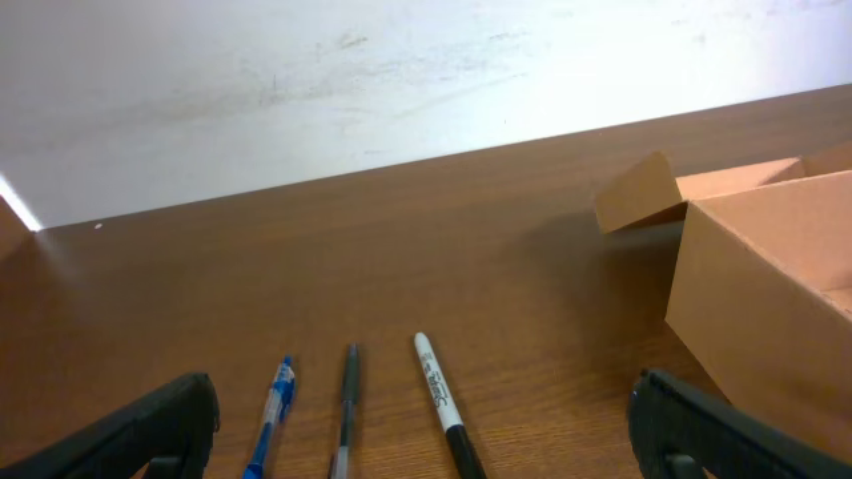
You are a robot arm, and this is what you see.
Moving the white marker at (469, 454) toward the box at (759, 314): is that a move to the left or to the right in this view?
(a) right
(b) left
(a)

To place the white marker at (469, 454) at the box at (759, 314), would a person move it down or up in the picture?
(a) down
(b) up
(b)

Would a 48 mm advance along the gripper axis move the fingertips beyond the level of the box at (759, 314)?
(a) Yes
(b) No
(b)

